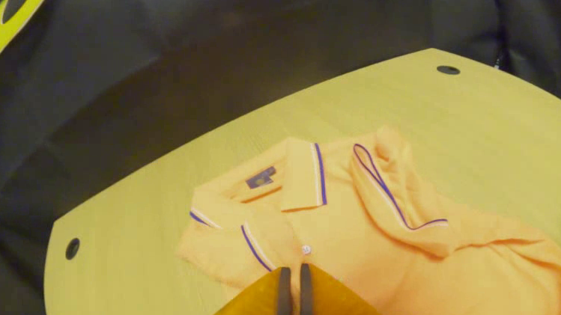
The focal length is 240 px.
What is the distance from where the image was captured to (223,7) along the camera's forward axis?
1.038 ft

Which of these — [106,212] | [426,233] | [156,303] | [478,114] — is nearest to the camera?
[426,233]

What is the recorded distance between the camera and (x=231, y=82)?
418mm

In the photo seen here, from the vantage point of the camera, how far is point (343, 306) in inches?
3.35

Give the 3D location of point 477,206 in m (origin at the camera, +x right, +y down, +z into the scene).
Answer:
(0.190, 0.053, 0.170)

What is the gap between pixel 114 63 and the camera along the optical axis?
312 millimetres

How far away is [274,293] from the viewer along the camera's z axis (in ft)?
0.33

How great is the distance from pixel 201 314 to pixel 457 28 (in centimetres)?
91.2

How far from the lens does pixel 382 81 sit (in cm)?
42.0

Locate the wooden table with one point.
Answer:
(510,125)

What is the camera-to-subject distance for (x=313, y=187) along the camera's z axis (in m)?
0.25

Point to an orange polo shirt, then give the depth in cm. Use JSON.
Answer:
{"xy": [450, 265], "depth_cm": 13.2}

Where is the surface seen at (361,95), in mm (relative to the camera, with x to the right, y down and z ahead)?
(143, -127, 397)

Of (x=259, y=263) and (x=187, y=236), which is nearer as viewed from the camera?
(x=259, y=263)

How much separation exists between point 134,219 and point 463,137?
50.3 cm

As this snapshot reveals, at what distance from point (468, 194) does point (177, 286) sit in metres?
0.33

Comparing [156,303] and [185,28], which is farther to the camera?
[185,28]

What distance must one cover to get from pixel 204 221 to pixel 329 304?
0.637ft

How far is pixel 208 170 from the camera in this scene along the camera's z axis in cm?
36.0
